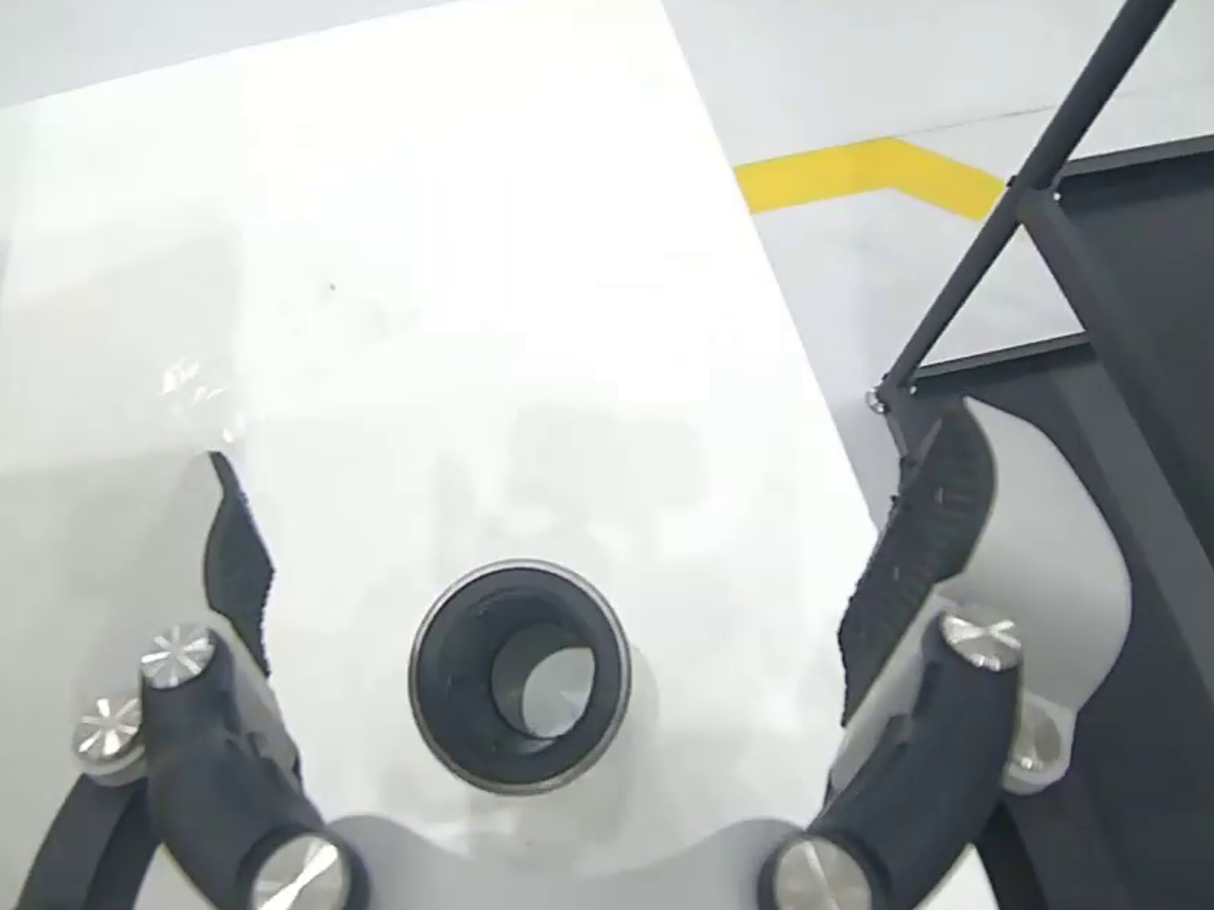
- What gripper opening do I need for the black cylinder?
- 0.049 meters
